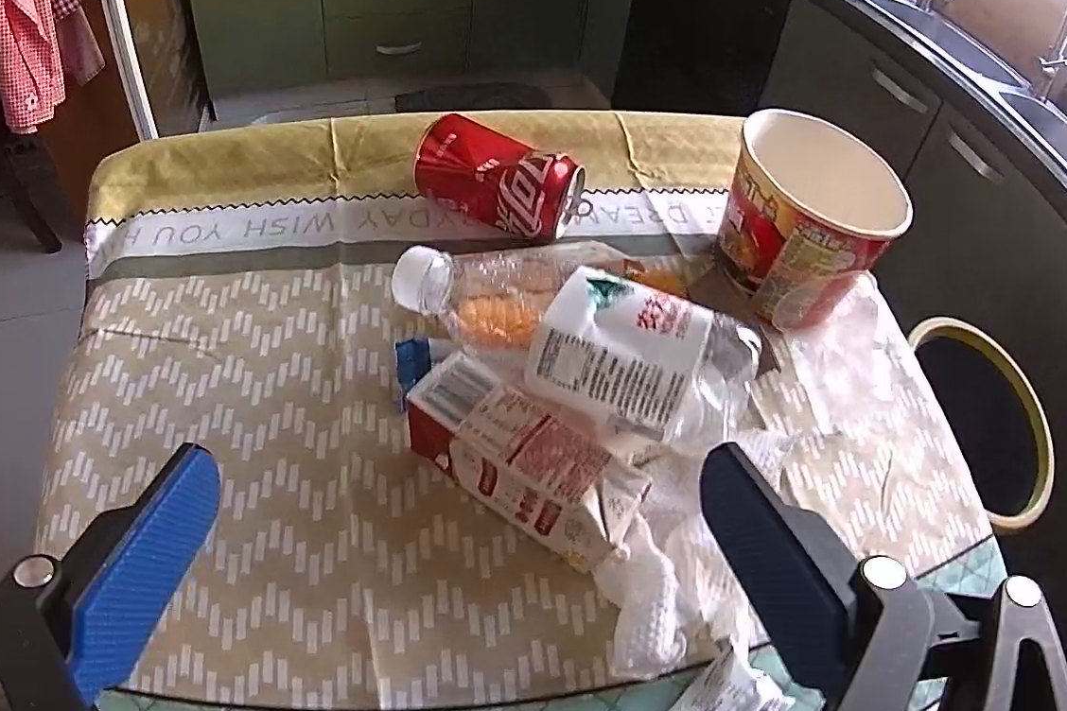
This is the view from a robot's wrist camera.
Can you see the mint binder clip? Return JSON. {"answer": false}
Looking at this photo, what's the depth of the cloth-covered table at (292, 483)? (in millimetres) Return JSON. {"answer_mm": 282}
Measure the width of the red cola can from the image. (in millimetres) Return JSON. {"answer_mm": 63}
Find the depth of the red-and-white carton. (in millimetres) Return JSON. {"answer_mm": 238}
